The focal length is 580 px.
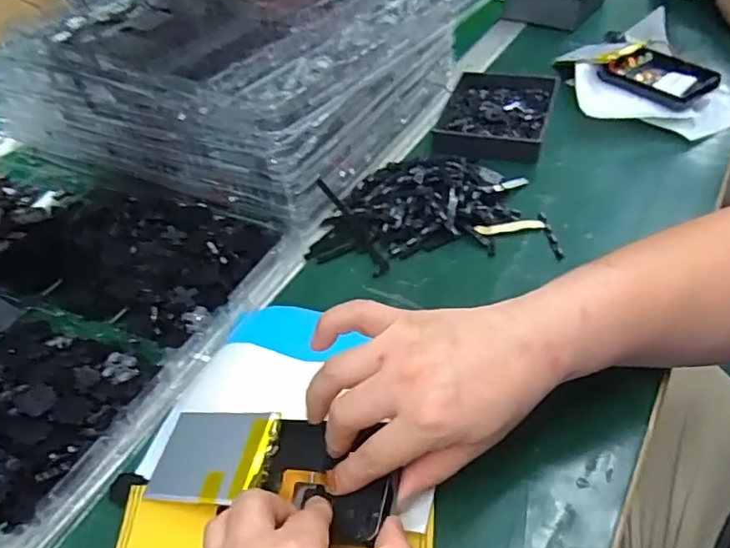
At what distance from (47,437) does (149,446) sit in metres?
0.061

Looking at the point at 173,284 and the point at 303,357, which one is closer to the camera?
the point at 303,357

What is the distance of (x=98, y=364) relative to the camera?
41.2 cm

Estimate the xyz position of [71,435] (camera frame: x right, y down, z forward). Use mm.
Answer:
(-188, 105, 365)

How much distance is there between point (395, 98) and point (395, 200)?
0.136 metres

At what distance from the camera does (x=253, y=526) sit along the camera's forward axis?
254 mm

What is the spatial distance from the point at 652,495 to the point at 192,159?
52.7cm

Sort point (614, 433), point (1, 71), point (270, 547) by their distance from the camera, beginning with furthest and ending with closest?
point (1, 71)
point (614, 433)
point (270, 547)

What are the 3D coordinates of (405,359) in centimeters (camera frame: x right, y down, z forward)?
(2.1, 4.5, 29.5)

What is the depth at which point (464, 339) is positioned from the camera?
0.999 feet

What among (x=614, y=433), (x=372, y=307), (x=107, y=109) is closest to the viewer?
(x=372, y=307)

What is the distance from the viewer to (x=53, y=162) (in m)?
0.677

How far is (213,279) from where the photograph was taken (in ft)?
1.571

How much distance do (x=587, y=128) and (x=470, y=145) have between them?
121 mm

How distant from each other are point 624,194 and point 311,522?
0.438 m

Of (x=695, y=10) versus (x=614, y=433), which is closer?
(x=614, y=433)

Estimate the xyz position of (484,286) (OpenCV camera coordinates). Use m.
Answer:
(0.099, 0.012, 0.476)

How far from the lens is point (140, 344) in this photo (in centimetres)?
44.3

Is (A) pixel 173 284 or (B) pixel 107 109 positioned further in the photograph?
(B) pixel 107 109

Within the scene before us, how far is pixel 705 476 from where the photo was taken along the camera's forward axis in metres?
0.504

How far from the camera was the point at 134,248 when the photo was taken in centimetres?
49.3

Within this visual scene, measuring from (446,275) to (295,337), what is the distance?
140mm

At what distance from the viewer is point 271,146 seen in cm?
50.1
